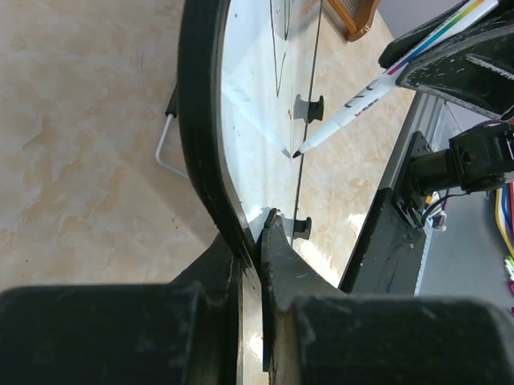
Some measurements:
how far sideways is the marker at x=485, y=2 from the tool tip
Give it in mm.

Should be 110 millimetres to the right.

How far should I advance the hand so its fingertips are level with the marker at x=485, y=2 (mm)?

Close to 90 millimetres.

